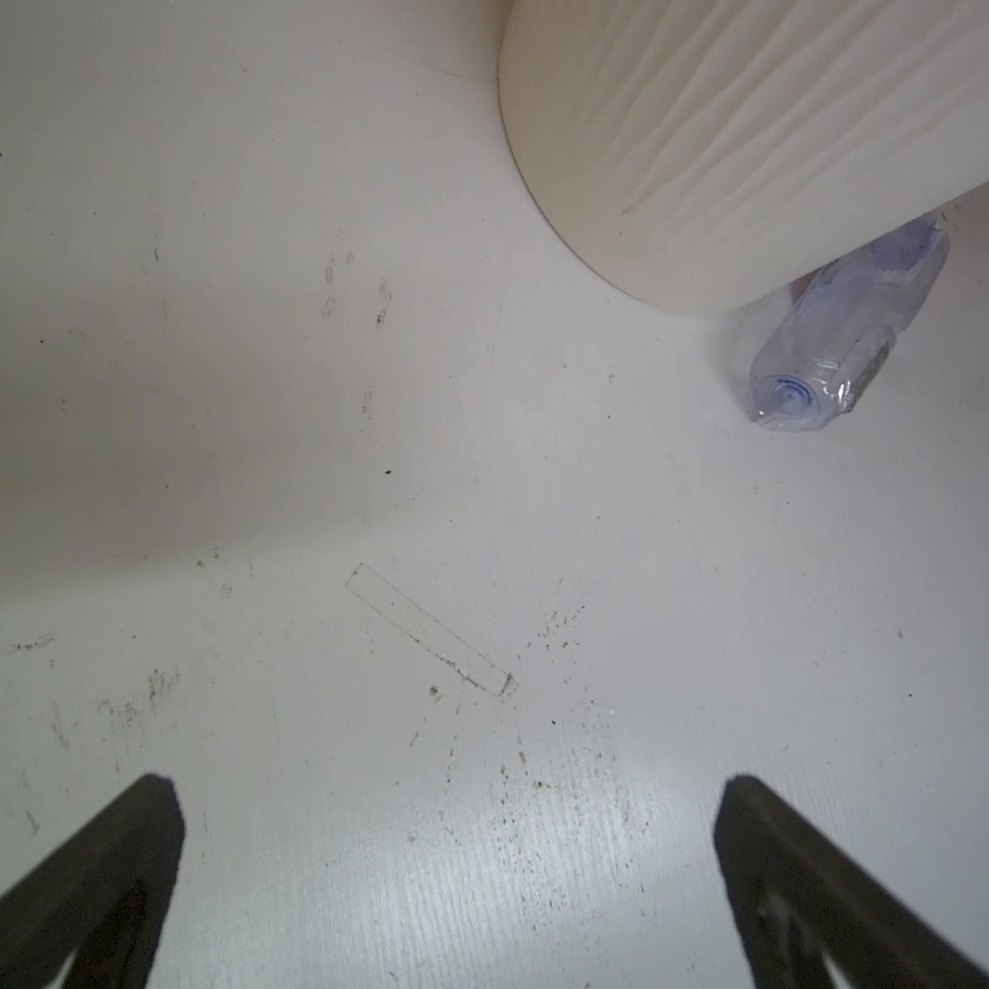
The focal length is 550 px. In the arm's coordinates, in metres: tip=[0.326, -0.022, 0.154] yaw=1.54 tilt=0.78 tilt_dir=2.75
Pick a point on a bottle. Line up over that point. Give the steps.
Bottle: at (823, 355)
Where the gripper would land: (337, 710)
Gap right in the picture ≈ 0.231 m
Gap up in the picture ≈ 0.158 m
Picture right, in the arm's axes = (cos(yaw), sin(yaw)) = (cos(1.54), sin(1.54)) = (0.031, 1.000)
Picture up, in the arm's axes = (-sin(yaw), cos(yaw)) = (-1.000, 0.031)
Move = gap right × picture right + gap up × picture up = 0.231 × (0.031, 1.000) + 0.158 × (-1.000, 0.031) = (-0.151, 0.236) m
New position = tip + move = (0.326, -0.022) + (-0.151, 0.236) = (0.175, 0.214) m
Length of the move = √((-0.151)² + 0.236²) = 0.280 m
Lined up before moving (within 0.02 m)? 0.280 ≥ 0.02, so no
